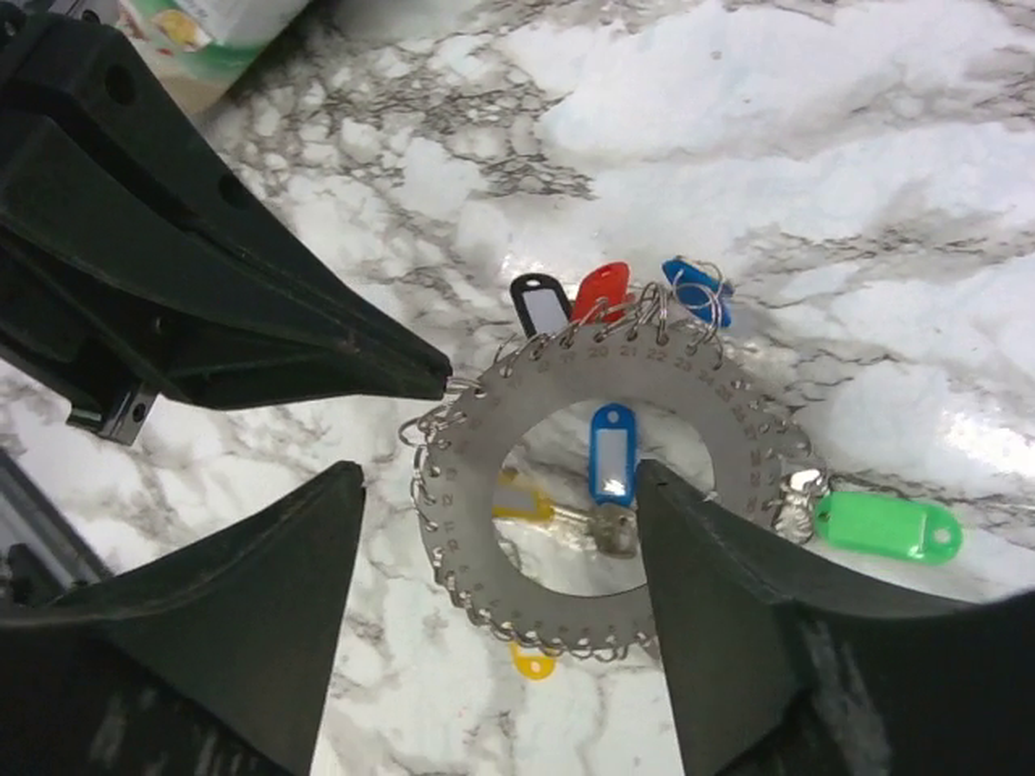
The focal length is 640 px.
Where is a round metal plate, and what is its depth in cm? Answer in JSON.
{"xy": [612, 371], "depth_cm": 22.2}
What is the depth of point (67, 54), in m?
0.13
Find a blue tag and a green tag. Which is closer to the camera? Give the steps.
Blue tag: at (612, 429), depth ≈ 29.1 cm
Green tag: at (875, 524), depth ≈ 23.5 cm
Compare the depths: 23.5 < 29.1
Closer to the camera: green tag
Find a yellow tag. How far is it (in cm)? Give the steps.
Location: (537, 666)
Edge pixels: (511, 657), (550, 672)
Span in pixels = √((550 - 511)² + (672 - 657)²) = 42 px
Real span ≈ 2.1 cm
Depth = focal length × real span / span in pixels = 640 × 2.1 / 42 = 32.0 cm
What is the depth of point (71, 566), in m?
0.51
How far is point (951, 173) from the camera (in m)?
0.24
